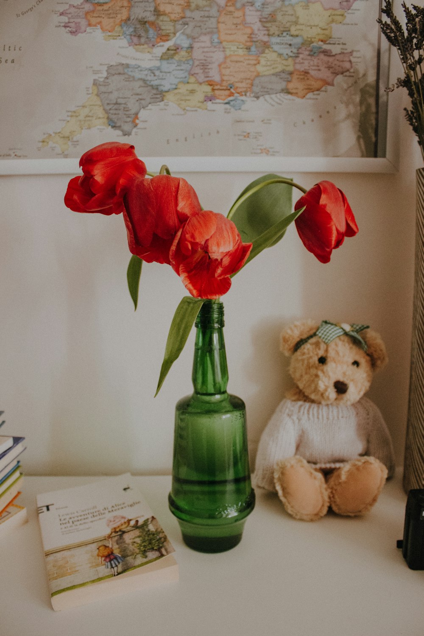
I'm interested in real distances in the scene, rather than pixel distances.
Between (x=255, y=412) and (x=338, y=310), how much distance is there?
0.28m

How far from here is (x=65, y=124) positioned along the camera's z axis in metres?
0.85

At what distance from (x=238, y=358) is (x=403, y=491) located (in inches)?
16.0

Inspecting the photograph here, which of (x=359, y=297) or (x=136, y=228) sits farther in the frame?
(x=359, y=297)

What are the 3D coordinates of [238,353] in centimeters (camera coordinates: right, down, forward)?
(6, 8, 93)

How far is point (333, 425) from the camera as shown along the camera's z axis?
0.83m

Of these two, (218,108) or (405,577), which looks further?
(218,108)

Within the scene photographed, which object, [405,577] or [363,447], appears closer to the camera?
[405,577]

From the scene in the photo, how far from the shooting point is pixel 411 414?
0.82 meters

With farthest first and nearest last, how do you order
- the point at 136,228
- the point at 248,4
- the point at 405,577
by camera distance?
the point at 248,4, the point at 405,577, the point at 136,228

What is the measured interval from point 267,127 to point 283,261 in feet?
0.85

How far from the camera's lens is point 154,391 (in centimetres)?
95

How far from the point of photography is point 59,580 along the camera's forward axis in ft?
1.98

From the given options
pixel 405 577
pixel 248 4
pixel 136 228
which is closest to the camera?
pixel 136 228

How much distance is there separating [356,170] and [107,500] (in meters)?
0.77

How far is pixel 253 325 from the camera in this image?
92cm

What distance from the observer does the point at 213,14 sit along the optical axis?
0.82 m

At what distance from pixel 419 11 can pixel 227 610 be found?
903 mm

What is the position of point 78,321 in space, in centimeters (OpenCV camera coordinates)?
(-28, 1, 93)

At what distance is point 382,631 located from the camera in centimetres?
54

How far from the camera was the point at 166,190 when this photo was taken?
1.70 feet

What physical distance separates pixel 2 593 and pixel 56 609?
98 millimetres

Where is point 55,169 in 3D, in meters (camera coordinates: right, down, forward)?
(-0.30, -0.28, 0.86)
